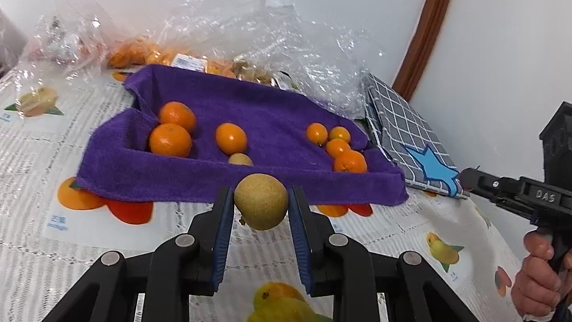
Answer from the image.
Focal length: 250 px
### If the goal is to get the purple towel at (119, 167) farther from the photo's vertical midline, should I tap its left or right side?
right

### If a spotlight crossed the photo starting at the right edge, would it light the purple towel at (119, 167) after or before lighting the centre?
after

